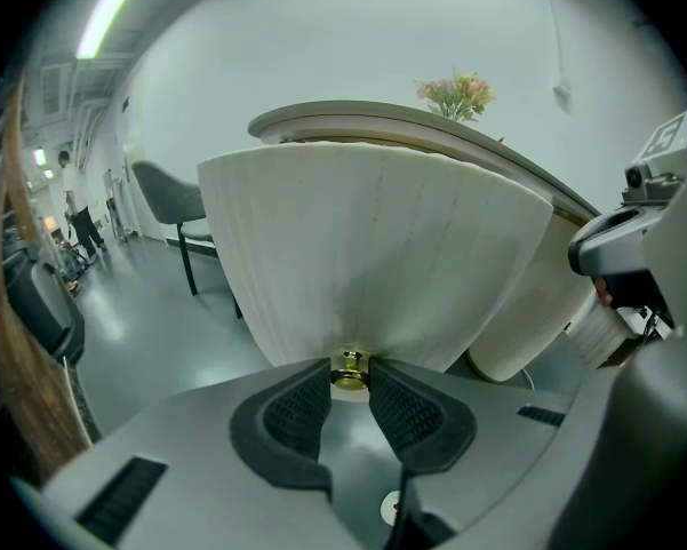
Input: Ranking the point at (201, 301) and the brass knob located at (349, 366) by distance from the camera, which comes out farther?
Output: The point at (201, 301).
